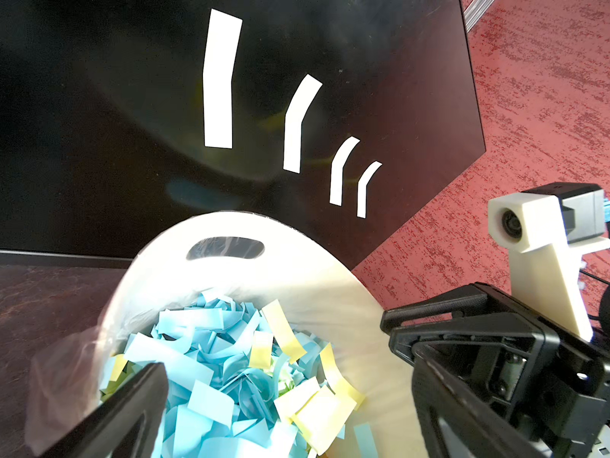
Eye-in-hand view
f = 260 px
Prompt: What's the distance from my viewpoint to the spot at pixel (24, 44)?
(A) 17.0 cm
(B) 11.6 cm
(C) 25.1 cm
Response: B

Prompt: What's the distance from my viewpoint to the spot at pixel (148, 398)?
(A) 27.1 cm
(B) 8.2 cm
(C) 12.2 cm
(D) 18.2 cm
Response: B

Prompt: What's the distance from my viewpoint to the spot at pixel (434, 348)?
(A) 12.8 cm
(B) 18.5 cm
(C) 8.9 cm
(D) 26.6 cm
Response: B

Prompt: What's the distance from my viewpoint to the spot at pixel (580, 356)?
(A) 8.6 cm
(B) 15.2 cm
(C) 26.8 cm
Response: B

